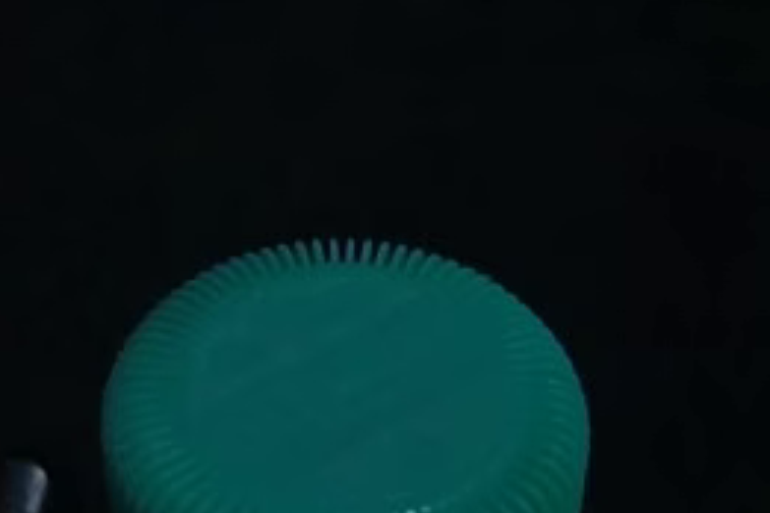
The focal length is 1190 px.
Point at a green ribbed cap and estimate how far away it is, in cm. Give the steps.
Position in the image: (346, 423)
Endpoints: (110, 487), (582, 487)
Size in the image = 582 - 110 = 472 px
Physical size ≈ 2.7 cm
Depth = focal length × physical size / size in the image = 1190 × 2.7 / 472 = 6.8 cm
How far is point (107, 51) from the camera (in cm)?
60.1
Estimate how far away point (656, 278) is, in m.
0.57
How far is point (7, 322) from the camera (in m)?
0.58
